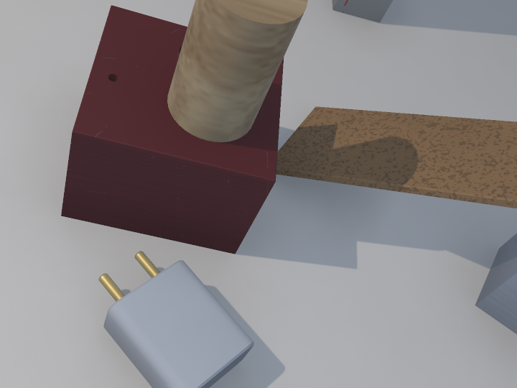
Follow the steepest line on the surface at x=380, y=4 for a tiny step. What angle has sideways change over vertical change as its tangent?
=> 0 degrees
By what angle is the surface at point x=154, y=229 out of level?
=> 90 degrees
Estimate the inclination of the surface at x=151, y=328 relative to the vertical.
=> 90 degrees
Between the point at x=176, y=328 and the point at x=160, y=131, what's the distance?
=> 7.9 cm
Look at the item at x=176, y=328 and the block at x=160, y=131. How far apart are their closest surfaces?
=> 1.6 cm
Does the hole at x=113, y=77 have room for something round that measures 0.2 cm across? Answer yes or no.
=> Yes
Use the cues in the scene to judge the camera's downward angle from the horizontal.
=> 51 degrees
